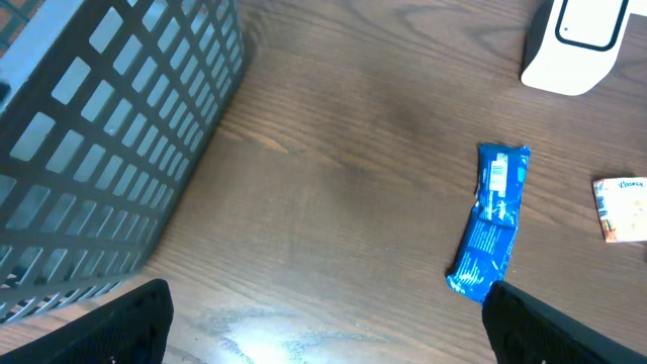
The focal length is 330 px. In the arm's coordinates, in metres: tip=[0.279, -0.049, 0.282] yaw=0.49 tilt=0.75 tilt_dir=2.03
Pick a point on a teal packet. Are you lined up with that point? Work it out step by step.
Teal packet: at (492, 225)
Spot straight below the gripper: (315, 285)
Gap right in the picture ≈ 0.203 m
Gap up in the picture ≈ 0.068 m
Picture right, in the arm's axes = (cos(yaw), sin(yaw)) = (cos(0.49), sin(0.49)) = (0.882, 0.471)
Picture up, in the arm's axes = (-sin(yaw), cos(yaw)) = (-0.471, 0.882)
Move = gap right × picture right + gap up × picture up = 0.203 × (0.882, 0.471) + 0.068 × (-0.471, 0.882) = (0.147, 0.156) m
New position = tip + move = (0.279, -0.049) + (0.147, 0.156) = (0.426, 0.107) m
Length of the move = √(0.147² + 0.156²) = 0.214 m
Lined up (within 0.02 m)? 0.214 ≥ 0.02, so no
